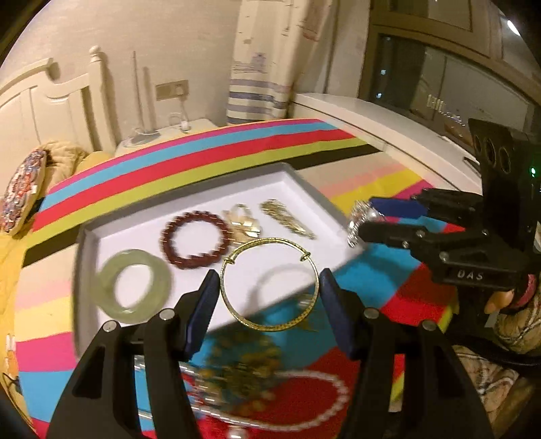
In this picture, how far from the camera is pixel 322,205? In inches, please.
roughly 9.6 inches
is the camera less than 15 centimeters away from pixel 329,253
no
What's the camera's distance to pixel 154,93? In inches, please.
roughly 31.2 inches
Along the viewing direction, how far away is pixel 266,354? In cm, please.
roughly 13.7 centimeters
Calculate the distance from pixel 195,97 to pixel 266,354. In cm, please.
roughly 117.8 centimeters
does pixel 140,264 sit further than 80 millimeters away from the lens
yes
